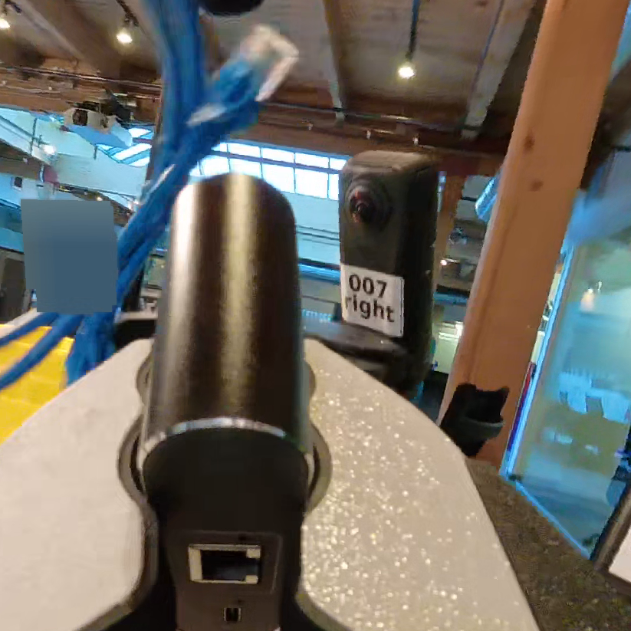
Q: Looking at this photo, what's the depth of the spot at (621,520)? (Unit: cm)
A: approximately 71.4 cm
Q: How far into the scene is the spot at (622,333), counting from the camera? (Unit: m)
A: approximately 4.777 m
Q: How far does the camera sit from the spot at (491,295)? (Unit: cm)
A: approximately 181.1 cm
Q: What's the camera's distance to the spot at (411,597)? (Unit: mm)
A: approximately 71 mm
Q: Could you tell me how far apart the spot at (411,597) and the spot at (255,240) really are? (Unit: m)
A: approximately 0.057 m
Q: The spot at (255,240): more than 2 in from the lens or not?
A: yes
